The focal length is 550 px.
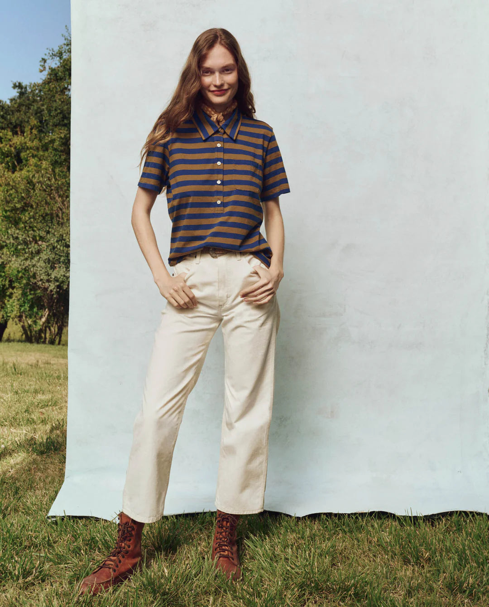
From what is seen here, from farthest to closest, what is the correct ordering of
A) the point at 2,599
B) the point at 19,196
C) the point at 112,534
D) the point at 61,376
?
the point at 19,196 > the point at 61,376 > the point at 112,534 > the point at 2,599

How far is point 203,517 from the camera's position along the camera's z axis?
229 centimetres

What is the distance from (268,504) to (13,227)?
34.5ft

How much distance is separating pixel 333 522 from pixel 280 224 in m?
1.28

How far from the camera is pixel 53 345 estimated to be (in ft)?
36.3

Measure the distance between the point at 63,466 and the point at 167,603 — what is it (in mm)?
1441

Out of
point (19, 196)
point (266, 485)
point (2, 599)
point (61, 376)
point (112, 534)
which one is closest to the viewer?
point (2, 599)

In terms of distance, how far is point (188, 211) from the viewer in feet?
5.80

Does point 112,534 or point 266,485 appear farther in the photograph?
point 266,485

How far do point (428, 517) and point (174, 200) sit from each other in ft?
5.78

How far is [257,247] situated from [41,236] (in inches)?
390

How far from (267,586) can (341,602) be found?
0.77 feet

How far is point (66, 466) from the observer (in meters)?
2.51

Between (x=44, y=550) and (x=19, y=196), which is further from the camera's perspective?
(x=19, y=196)

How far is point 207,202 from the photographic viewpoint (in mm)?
1763

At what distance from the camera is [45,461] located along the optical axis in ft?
9.77

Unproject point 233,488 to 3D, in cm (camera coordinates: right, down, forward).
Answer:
(-4, 63, 189)

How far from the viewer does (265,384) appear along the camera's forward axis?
1906 mm

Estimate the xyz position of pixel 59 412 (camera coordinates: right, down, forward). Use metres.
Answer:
(-1.37, 0.81, 4.09)

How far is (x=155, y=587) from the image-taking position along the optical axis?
1.69m

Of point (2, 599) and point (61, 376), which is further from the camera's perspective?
point (61, 376)

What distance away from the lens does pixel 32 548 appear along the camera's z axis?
1964 millimetres

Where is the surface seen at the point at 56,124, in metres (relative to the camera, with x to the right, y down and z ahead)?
(-4.26, -4.04, 12.51)
